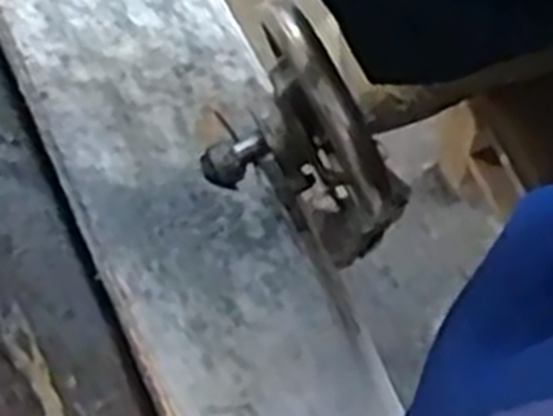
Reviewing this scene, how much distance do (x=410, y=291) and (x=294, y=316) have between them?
689mm

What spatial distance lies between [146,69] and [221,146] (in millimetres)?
54

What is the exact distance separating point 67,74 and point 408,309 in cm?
79.3

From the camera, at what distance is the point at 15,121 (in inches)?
14.09

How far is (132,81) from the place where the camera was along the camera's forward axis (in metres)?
0.426

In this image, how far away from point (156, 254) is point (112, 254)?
27mm

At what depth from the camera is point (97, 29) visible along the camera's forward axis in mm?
428

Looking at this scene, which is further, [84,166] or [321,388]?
[321,388]

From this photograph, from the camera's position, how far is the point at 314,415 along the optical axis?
42.5 cm

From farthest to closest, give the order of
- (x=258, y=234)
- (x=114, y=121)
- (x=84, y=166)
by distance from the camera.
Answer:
(x=258, y=234)
(x=114, y=121)
(x=84, y=166)

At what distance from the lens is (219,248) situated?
16.41 inches

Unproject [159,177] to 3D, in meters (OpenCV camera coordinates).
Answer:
(-0.046, -0.012, 0.402)

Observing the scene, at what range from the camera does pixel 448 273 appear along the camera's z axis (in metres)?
1.124

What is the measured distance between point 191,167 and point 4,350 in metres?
0.162

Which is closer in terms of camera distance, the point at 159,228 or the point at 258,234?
the point at 159,228

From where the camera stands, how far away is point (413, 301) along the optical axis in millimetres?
1119

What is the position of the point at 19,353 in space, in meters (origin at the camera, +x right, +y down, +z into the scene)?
(-0.069, 0.039, 0.283)

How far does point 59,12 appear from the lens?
411 millimetres

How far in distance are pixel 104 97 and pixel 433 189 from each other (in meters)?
0.768

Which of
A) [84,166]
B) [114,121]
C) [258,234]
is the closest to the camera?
[84,166]

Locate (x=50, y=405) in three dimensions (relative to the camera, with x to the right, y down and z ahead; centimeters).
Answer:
(-6.2, 5.4, 28.8)

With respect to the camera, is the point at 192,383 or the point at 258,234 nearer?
the point at 192,383

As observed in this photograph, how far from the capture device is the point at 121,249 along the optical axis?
1.159 feet
